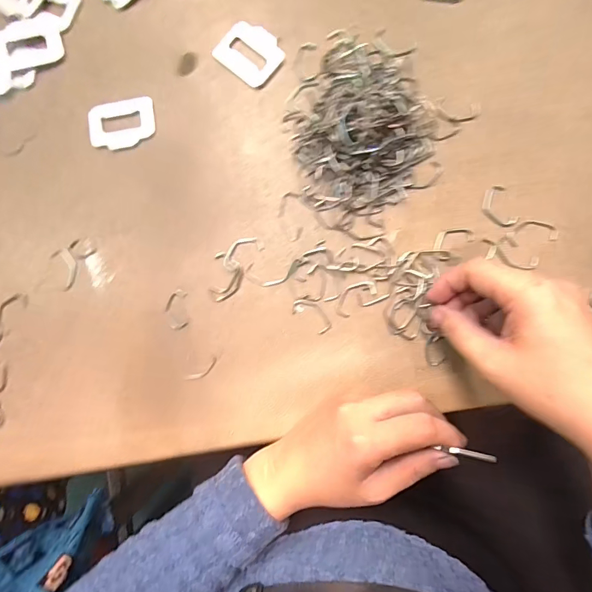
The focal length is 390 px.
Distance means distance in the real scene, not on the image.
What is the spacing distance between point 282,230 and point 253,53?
0.494 ft

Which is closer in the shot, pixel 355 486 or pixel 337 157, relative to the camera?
pixel 355 486

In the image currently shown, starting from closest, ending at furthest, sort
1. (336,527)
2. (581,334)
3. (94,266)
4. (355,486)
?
(581,334)
(355,486)
(336,527)
(94,266)

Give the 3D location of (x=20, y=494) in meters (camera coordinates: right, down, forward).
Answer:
(-0.321, 0.231, 0.452)

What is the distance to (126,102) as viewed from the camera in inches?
13.11

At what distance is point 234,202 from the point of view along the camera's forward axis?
12.65 inches

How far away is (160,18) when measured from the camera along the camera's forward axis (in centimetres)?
33.5

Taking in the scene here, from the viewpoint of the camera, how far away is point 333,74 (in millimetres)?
313

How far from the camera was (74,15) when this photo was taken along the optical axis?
1.131 feet

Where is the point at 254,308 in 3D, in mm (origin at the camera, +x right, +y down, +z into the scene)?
(-34, 10, 312)

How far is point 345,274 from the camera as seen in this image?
307 mm

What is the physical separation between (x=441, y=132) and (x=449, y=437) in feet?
0.744

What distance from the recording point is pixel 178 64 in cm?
33.1

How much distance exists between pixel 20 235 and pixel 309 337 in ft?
0.858

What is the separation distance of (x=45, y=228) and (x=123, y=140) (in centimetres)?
10.0

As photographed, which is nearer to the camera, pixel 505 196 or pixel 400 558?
pixel 400 558

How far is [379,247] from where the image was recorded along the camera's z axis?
1.013 feet

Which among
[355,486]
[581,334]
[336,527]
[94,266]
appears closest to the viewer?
[581,334]

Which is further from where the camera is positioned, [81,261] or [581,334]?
[81,261]

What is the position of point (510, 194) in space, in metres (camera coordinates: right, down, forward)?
(0.167, -0.079, 0.303)

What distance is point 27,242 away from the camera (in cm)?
33.2

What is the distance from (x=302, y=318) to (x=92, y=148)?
0.233 metres

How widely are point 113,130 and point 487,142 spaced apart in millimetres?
307
